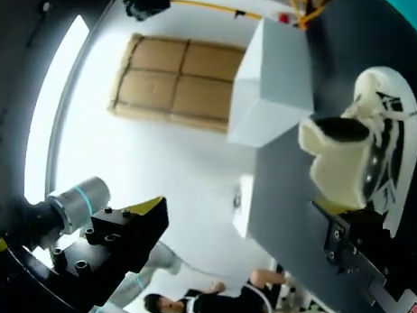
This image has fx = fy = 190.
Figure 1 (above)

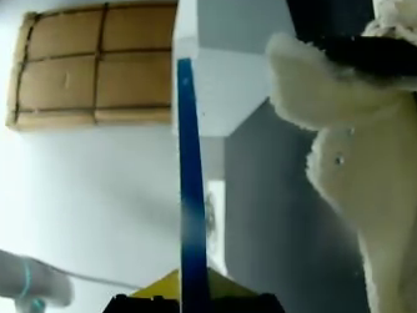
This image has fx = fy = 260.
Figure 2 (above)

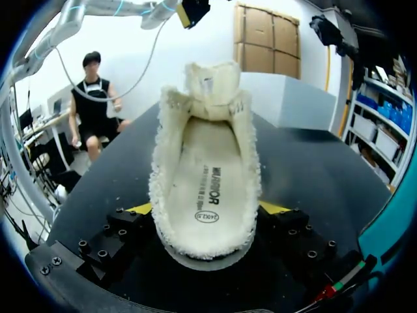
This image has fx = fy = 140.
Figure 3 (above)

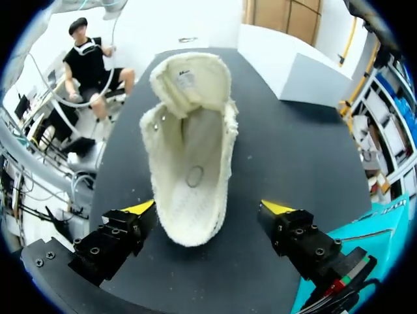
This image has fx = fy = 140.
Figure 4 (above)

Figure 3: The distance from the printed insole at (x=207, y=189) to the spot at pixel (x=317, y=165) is 0.21 metres.
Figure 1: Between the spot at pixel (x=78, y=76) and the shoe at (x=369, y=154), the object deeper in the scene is the spot at pixel (x=78, y=76).
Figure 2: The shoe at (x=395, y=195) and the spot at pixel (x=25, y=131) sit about 1.75 metres from each other.
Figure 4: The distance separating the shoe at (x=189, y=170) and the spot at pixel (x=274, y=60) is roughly 0.34 metres.
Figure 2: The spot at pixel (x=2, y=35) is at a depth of 1.37 metres.
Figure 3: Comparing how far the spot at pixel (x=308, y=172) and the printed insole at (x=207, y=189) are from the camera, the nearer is the printed insole at (x=207, y=189).
